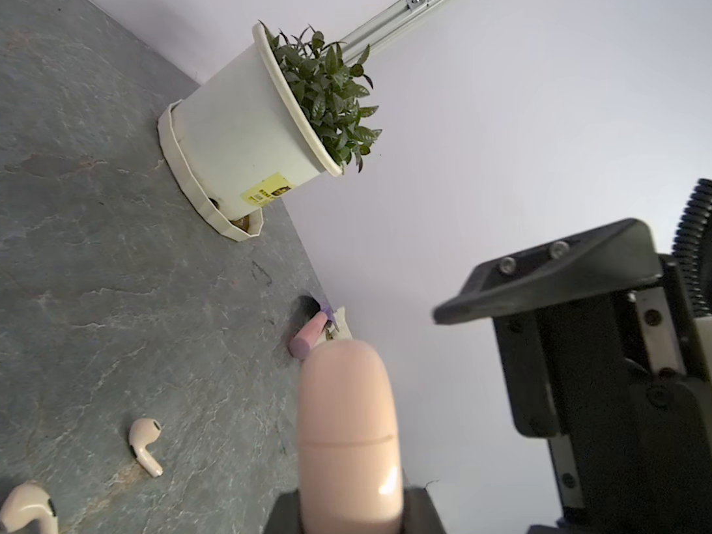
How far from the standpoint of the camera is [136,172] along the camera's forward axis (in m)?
0.378

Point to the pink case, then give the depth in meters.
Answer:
[348, 445], 0.080 meters

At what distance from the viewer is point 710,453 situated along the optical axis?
0.129 meters

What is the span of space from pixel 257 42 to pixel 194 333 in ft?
0.860

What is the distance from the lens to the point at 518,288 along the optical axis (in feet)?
0.480

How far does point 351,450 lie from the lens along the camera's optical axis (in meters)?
0.080

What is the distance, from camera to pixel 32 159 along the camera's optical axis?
272 millimetres

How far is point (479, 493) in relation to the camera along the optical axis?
0.782 metres

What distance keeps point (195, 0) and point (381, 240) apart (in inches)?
17.81

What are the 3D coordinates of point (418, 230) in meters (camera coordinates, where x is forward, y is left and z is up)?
(0.800, -0.112, 0.062)

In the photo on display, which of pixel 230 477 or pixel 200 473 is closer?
pixel 200 473

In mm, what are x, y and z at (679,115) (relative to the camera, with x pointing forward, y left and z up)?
(730, -523, 230)

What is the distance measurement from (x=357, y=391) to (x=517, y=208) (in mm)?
750

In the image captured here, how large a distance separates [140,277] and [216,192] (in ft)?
0.516

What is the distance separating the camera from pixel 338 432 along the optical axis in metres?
0.081

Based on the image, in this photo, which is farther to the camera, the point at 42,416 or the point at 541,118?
the point at 541,118

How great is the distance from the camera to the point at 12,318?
21.3 cm
